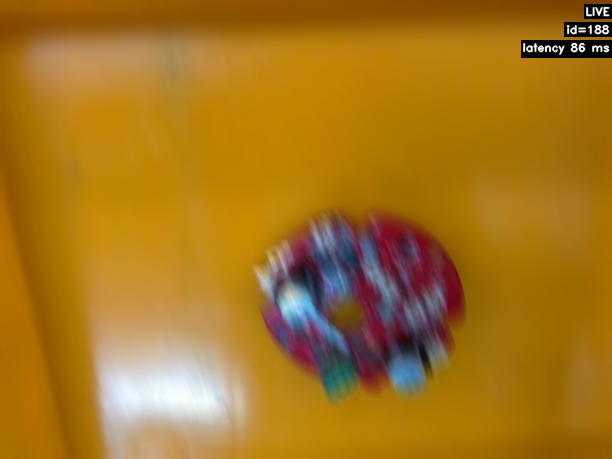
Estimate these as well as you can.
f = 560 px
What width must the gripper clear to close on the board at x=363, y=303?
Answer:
Approximately 87 millimeters.
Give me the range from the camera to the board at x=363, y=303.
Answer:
Approximately 257 millimeters.
